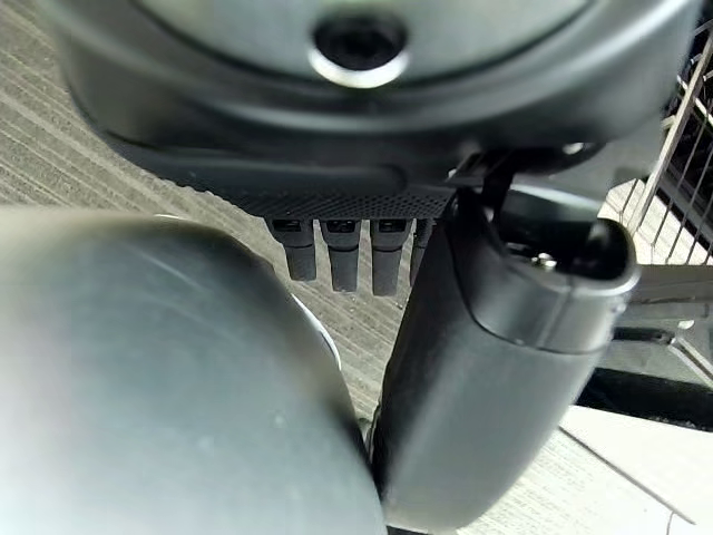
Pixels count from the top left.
Can you tell how far the point at (604, 227) is from the camera? Tell me briefly.
From the viewpoint of this photo, the point at (604, 227) is 6.1 centimetres away.
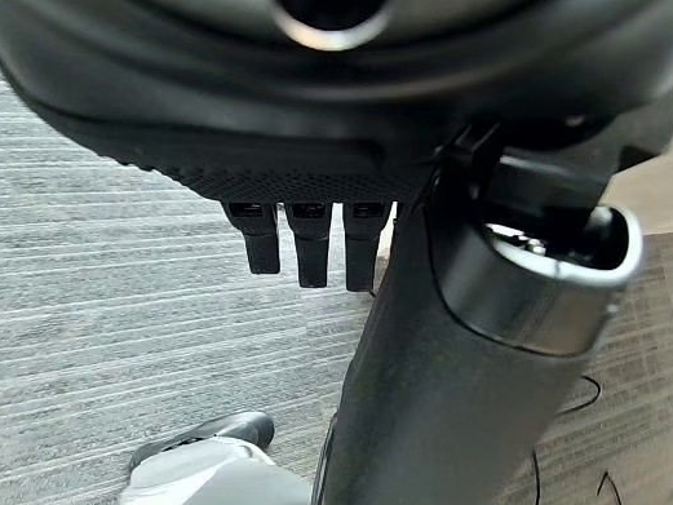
Can you tell how far the point at (221, 301) is from the camera? Tell me briefly.
From the viewpoint of this photo, the point at (221, 301) is 60.0 centimetres away.
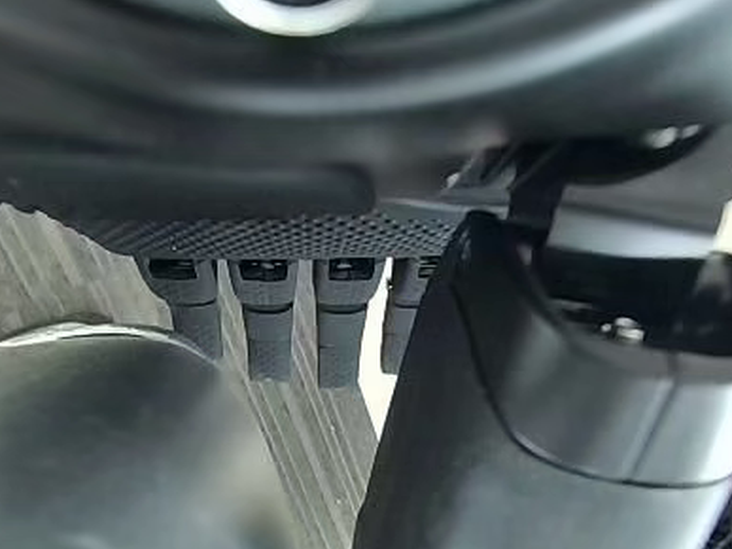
Can you tell how far the point at (36, 273) is from the camera? Tell me briefly.
From the viewpoint of this photo, the point at (36, 273) is 57.7 centimetres away.
